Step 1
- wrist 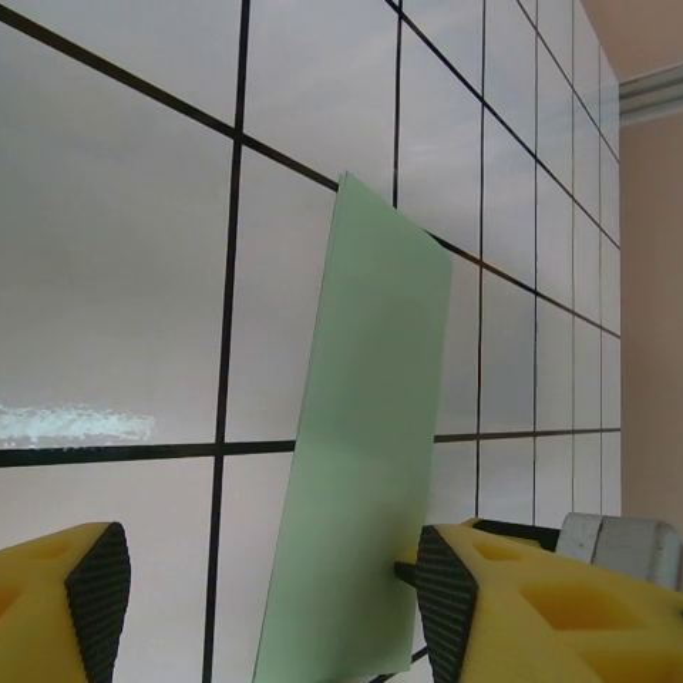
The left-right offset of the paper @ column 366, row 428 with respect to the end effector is 0.04m right.
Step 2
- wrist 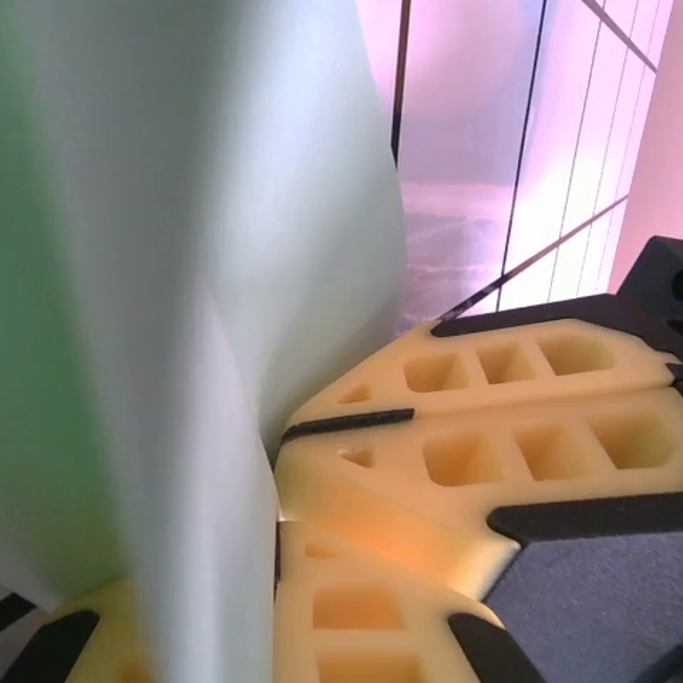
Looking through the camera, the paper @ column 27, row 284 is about 0.05m away.
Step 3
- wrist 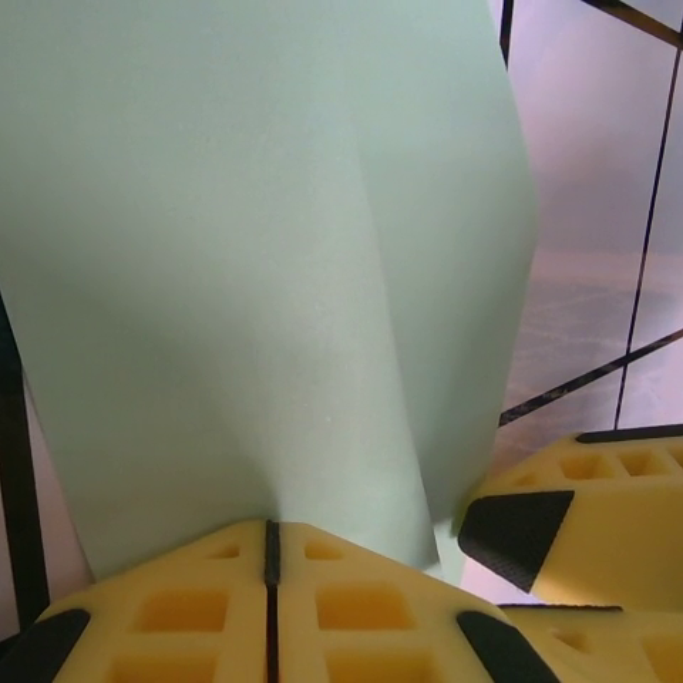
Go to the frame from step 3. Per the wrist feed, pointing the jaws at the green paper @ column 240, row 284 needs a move up.
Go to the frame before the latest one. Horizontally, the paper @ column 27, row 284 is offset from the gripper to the left.
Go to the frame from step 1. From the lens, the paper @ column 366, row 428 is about 0.23m away.
